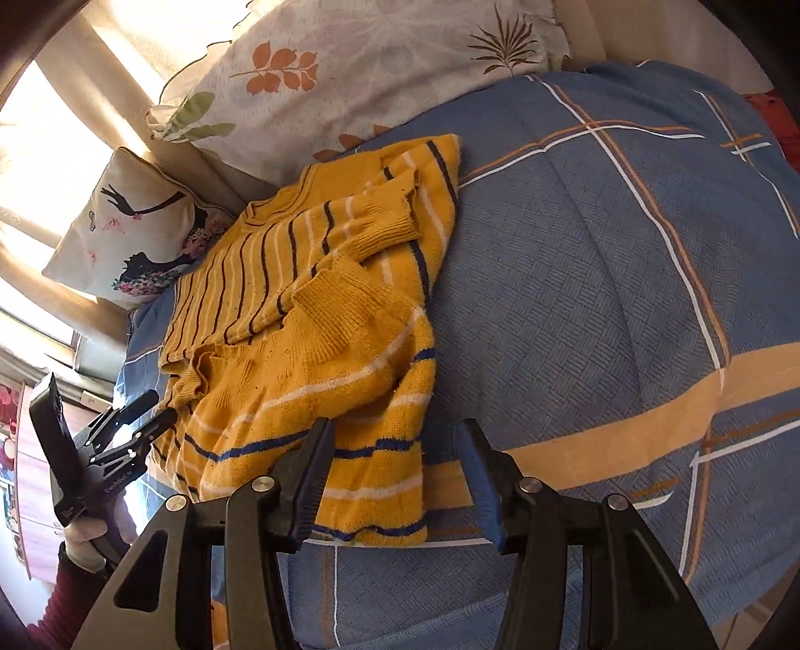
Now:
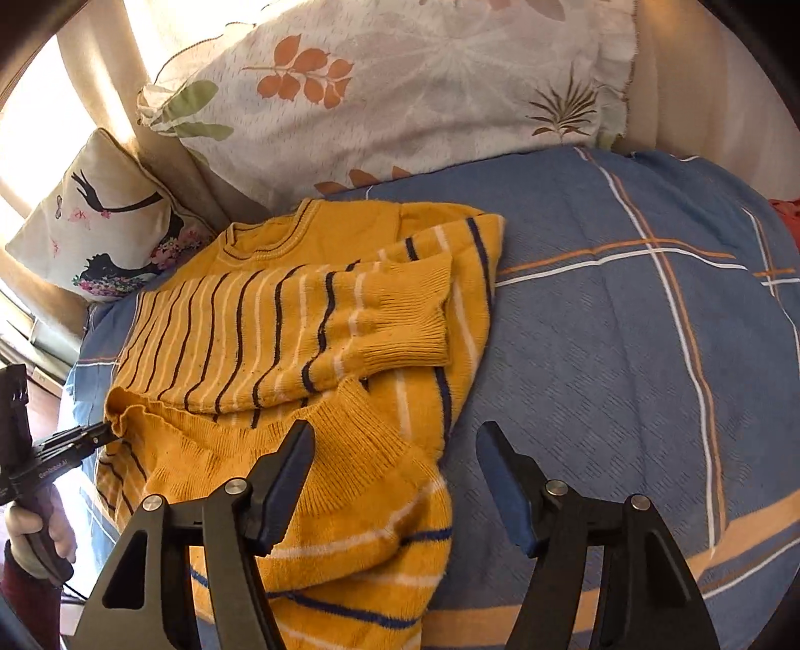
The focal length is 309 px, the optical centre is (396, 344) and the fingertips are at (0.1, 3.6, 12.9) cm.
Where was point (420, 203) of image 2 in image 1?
[394, 144]
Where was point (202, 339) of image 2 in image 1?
[236, 288]
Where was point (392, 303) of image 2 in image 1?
[374, 209]
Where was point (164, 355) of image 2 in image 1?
[204, 313]
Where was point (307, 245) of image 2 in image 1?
[312, 198]
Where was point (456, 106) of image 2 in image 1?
[407, 65]
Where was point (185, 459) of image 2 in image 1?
[225, 373]
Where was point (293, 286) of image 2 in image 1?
[301, 220]
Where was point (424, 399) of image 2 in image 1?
[403, 263]
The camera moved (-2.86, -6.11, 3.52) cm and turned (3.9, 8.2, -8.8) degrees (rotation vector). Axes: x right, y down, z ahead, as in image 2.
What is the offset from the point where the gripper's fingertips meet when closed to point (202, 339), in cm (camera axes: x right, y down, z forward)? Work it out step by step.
Same point in image 1: (236, 288)
Lens distortion: too large to triangulate
Depth: about 21.8 cm
Right of the camera: about -16.0 cm
Down from the camera: about -0.4 cm
From the fingertips = (right, down, depth) - fingertips = (-16.0, -0.4, 21.8) - (0.1, 3.6, 12.9) = (-16.1, -4.0, 8.9) cm
Between the fingers? no
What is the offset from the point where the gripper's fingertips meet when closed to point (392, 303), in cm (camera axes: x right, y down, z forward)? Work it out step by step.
Same point in image 1: (374, 209)
Lens distortion: too large to triangulate
Depth: about 16.5 cm
Right of the camera = (x - centre x) * depth / focal length = (392 - 396) * 16.5 / 309 = -0.2 cm
Down from the camera = (y - centre y) * depth / focal length = (303 - 344) * 16.5 / 309 = -2.2 cm
From the fingertips = (right, down, depth) - fingertips = (-0.2, -2.2, 16.5) - (0.1, 3.6, 12.9) = (-0.3, -5.8, 3.6) cm
Between the fingers? no
